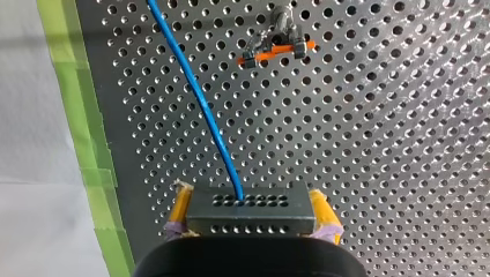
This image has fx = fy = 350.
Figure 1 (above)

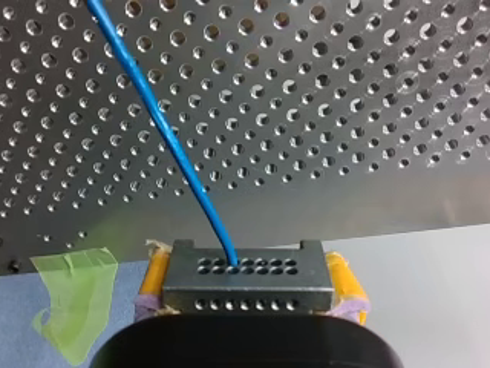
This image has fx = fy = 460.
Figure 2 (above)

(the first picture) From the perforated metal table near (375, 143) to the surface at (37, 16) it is 36.3 centimetres.
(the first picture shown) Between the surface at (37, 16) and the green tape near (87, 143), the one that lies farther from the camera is the green tape near (87, 143).
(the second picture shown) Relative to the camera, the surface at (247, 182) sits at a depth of 33.3 centimetres.
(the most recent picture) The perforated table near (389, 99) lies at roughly 29.1 centimetres from the camera.
